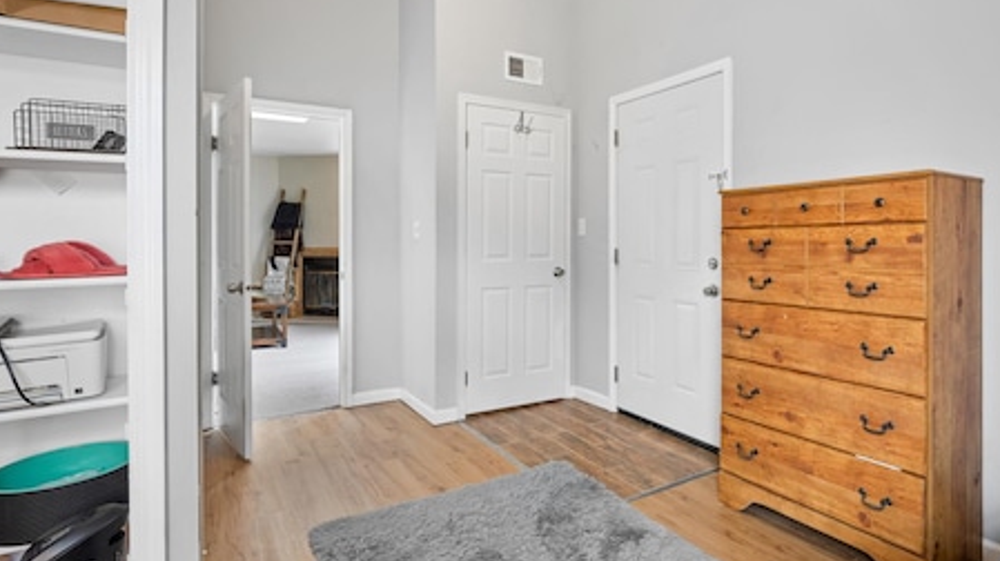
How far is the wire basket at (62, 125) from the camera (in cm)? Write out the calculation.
Opposite edges: (11, 123), (126, 129)
Actual size ≈ 32.3 cm
Size in the image = √((126 - 11)² + (129 - 123)²) = 115 px
Focal length ≈ 560 px
Distance from the camera = focal length · actual size / size in the image = 560 · 32.3 / 115 = 157.3 cm
